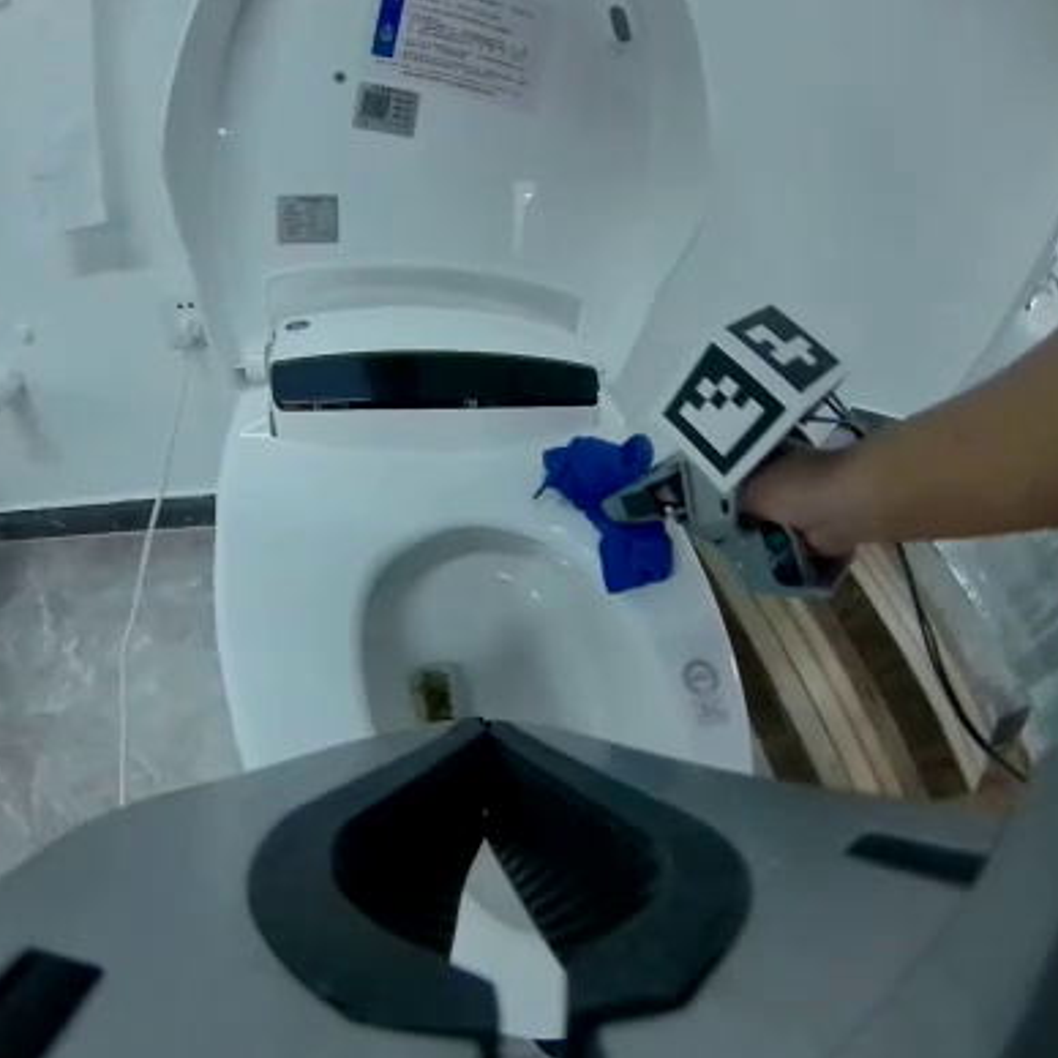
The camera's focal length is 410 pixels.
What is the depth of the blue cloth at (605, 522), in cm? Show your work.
Physical size ≈ 12.8 cm
Opposite edges: (589, 437), (618, 590)
Size in pixels = √((618 − 589)² + (590 − 437)²) = 156 px
Distance = focal length × physical size ÷ size in pixels = 410 × 12.8 ÷ 156 = 33.6 cm
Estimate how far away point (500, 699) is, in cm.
49.2
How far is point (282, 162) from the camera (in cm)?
24.1
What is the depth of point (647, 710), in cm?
28.4
